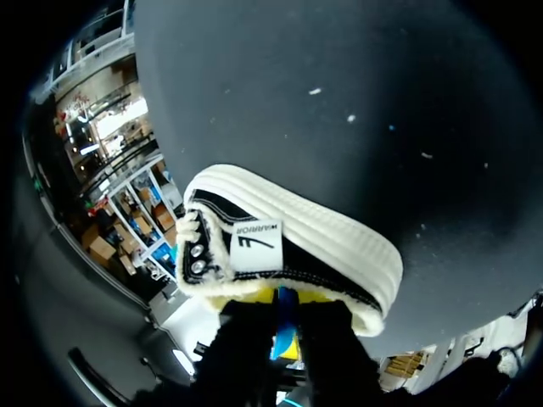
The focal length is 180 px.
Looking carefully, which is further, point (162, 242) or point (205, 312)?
point (205, 312)

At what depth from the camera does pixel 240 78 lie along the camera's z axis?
0.300 feet

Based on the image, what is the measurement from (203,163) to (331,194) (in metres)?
0.18

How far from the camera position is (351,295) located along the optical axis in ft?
0.26

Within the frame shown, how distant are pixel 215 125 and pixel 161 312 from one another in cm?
454.5

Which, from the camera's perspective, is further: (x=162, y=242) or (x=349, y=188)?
(x=162, y=242)

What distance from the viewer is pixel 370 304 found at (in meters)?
0.08

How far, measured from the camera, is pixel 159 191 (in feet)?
7.06

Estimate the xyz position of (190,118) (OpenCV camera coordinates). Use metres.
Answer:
(-0.110, -0.117, 0.167)

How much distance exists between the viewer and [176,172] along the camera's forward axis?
14.36 inches

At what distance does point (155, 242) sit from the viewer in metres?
2.44

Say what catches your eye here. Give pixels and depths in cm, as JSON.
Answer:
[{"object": "insole", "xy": [285, 326], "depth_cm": 7.8}]

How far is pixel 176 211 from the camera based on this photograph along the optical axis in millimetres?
2547

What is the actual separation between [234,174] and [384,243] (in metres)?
0.13

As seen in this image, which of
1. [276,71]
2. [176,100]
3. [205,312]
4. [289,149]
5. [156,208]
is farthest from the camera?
[205,312]

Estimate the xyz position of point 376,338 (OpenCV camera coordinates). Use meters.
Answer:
(0.147, 0.193, 0.203)

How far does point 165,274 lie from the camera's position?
293.7 cm

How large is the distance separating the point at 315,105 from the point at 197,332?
4.11 m
